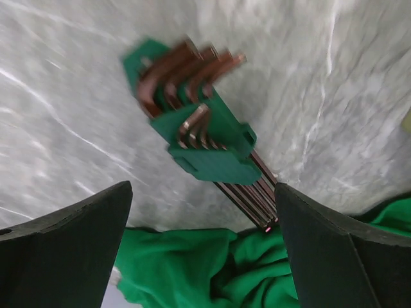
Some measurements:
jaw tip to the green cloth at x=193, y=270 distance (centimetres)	10.8
